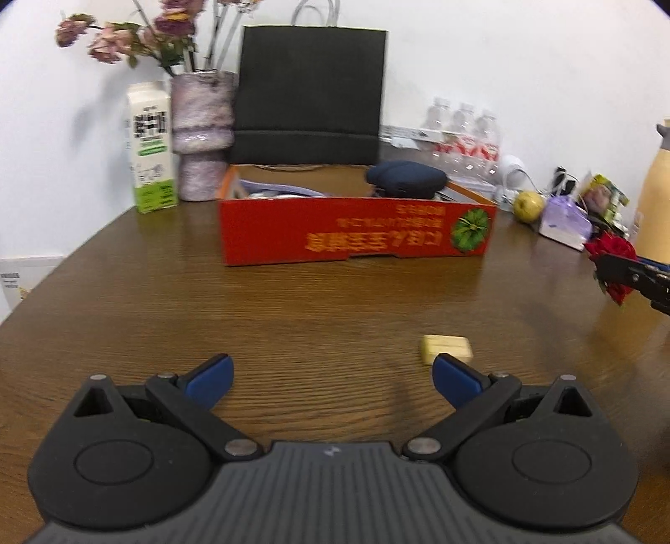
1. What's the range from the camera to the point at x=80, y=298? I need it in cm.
23.5
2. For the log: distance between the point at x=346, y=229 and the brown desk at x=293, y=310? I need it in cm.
10.8
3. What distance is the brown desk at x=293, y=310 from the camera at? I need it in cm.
25.1
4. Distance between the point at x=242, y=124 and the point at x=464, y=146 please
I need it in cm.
44.7
